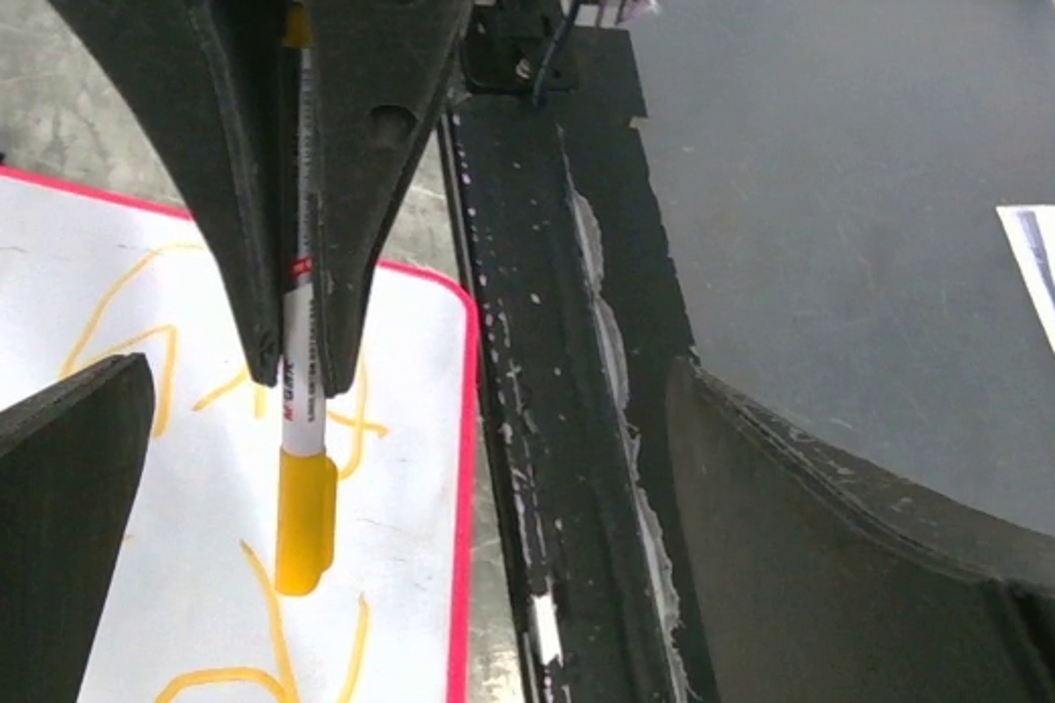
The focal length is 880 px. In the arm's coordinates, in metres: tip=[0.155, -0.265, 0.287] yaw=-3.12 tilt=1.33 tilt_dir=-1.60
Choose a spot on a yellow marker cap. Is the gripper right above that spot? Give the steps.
Yellow marker cap: at (304, 471)
Where the gripper would land: (334, 532)
Gap right in the picture ≈ -0.014 m
Gap up in the picture ≈ -0.003 m
Picture right, in the arm's axes = (cos(yaw), sin(yaw)) = (cos(-3.12), sin(-3.12)) = (-1.000, -0.022)
Picture up, in the arm's axes = (-sin(yaw), cos(yaw)) = (0.022, -1.000)
Move = gap right · picture right + gap up · picture up = -0.014 · (-1.000, -0.022) + (-0.003) · (0.022, -1.000) = (0.014, 0.003) m
New position = tip + move = (0.155, -0.265) + (0.014, 0.003) = (0.169, -0.262) m
Distance to move = √(0.014² + 0.003²) = 0.014 m
Lined up (within 0.02 m)? 0.014 < 0.02, so yes
